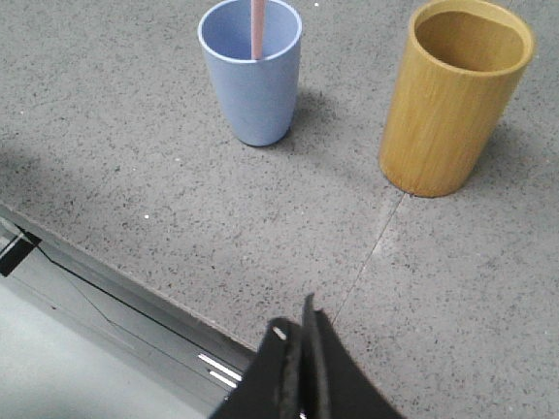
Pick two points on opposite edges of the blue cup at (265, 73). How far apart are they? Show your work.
Physical span: about 6.8 cm
Edge pixels: (210, 73), (298, 73)
Apparent span = 298 - 210 = 88 px
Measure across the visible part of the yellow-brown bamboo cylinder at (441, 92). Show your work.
Physical span: about 7.6 cm
Edge pixels: (399, 70), (495, 121)
Apparent span = sqrt((495 - 399)^2 + (121 - 70)^2) = 109 px
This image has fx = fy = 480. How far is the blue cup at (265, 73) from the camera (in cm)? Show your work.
Depth = focal length * physical span / apparent span = 480 * 6.8 / 88 = 37.1 cm
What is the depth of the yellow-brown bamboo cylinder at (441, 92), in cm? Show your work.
Depth = focal length * physical span / apparent span = 480 * 7.6 / 109 = 33.5 cm
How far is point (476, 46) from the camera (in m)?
0.35
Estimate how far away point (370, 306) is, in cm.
35.3
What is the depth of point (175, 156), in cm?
43.2
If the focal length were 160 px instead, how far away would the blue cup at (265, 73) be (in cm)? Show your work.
Depth = focal length * physical span / apparent span = 160 * 6.8 / 88 = 12.4 cm
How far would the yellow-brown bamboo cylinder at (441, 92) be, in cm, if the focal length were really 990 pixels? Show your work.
Depth = focal length * physical span / apparent span = 990 * 7.6 / 109 = 69.0 cm
